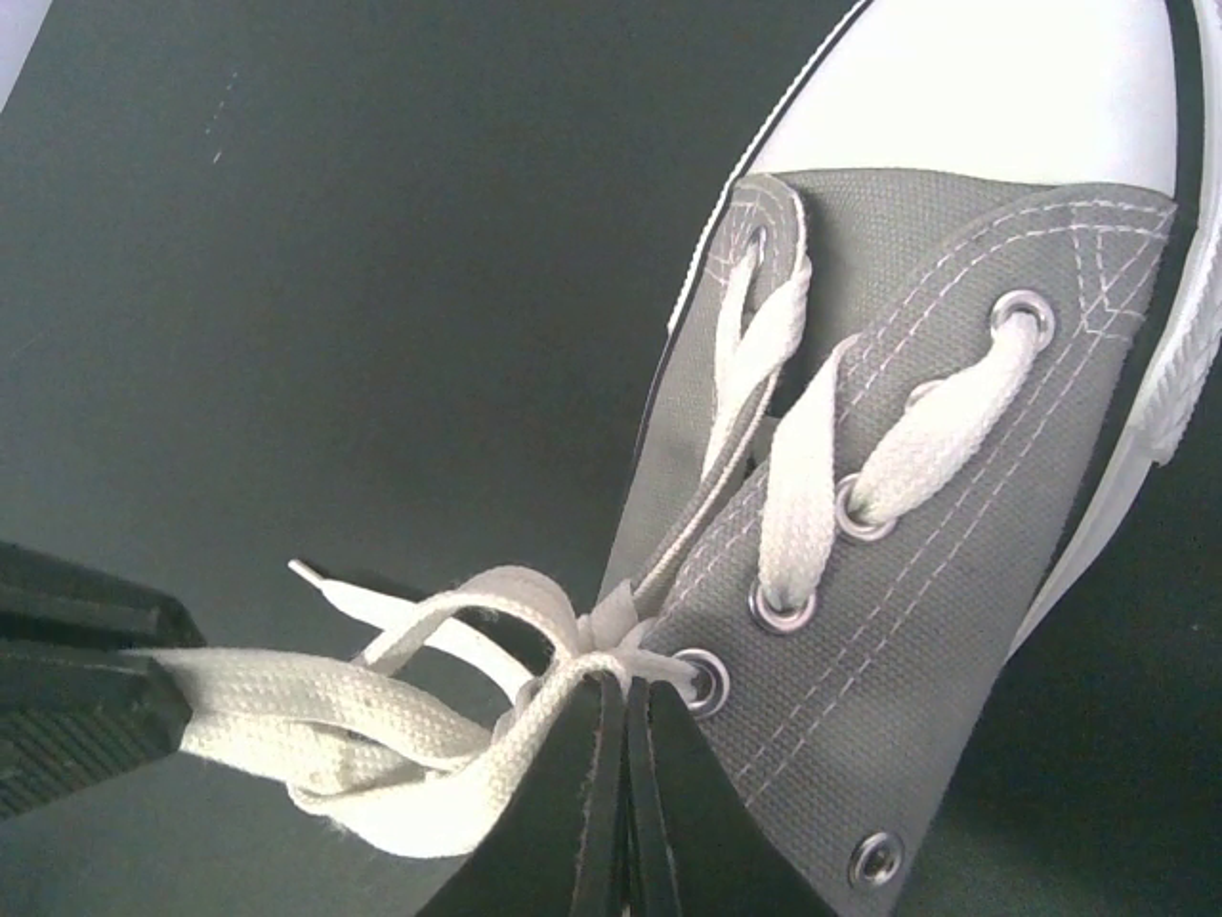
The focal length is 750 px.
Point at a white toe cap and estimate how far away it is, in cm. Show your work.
Pixel: (1007, 90)
Endpoints: (812, 77), (1176, 98)
Span in the image = sqrt((1176 - 812)**2 + (98 - 77)**2) = 365 px
Real span ~ 5.7 cm
Distance from the camera = focal length * real span / span in the image = 750 * 5.7 / 365 = 11.7 cm
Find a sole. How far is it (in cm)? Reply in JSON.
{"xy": [1169, 390], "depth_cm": 10.7}
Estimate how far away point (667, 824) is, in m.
0.063
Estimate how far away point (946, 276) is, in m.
0.101
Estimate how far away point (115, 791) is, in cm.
25.0
